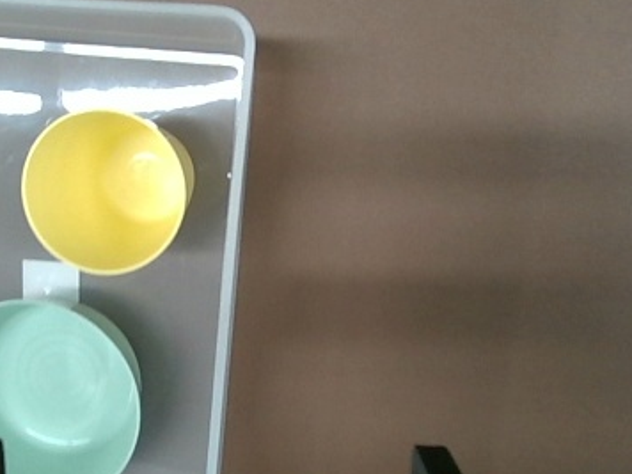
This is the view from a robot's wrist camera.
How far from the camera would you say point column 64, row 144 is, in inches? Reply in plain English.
In this image, the depth of point column 64, row 144 is roughly 12.8 inches.
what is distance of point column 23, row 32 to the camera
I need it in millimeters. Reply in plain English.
Relative to the camera, point column 23, row 32 sits at a depth of 355 millimeters.
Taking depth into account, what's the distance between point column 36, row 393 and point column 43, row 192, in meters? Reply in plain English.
The distance separating point column 36, row 393 and point column 43, row 192 is roughly 0.155 meters.
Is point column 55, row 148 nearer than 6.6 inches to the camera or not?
No.
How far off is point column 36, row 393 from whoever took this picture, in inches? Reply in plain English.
Looking through the camera, point column 36, row 393 is about 16.1 inches away.
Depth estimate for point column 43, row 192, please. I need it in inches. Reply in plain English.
Point column 43, row 192 has a depth from the camera of 12.5 inches.
